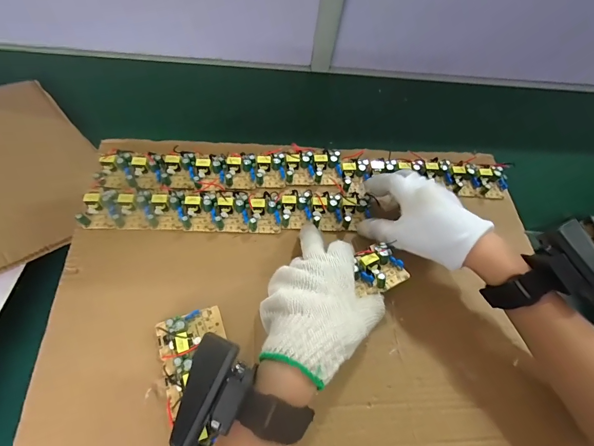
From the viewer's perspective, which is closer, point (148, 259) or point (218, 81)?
point (148, 259)

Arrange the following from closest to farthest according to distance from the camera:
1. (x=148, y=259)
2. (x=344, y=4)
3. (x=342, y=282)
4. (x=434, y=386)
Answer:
(x=342, y=282) < (x=434, y=386) < (x=148, y=259) < (x=344, y=4)

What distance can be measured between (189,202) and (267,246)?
3.80 inches

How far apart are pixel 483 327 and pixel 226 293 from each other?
0.265 m

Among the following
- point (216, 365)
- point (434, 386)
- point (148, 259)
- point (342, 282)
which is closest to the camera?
point (216, 365)

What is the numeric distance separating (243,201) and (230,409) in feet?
0.704

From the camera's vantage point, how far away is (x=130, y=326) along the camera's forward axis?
0.321 metres

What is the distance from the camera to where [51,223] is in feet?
1.701

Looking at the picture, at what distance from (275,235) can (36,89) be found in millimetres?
604

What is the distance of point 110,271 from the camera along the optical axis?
34.8 cm

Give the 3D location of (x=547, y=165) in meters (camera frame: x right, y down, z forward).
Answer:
(0.514, -0.119, 0.715)

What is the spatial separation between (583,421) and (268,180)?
1.211ft

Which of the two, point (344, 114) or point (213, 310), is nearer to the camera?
point (213, 310)

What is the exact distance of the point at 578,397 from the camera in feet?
0.925

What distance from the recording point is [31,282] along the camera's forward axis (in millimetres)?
494

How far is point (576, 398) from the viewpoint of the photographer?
0.284m

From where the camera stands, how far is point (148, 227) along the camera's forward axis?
373mm

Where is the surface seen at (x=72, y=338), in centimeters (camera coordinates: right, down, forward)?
(-19.9, 10.3, 30.9)

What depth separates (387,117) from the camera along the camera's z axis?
2.624 feet

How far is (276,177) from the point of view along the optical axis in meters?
0.420

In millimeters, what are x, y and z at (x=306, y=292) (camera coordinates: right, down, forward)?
(8, 56, 281)

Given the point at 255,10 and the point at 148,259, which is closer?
the point at 148,259

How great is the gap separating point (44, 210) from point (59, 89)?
37.8 centimetres
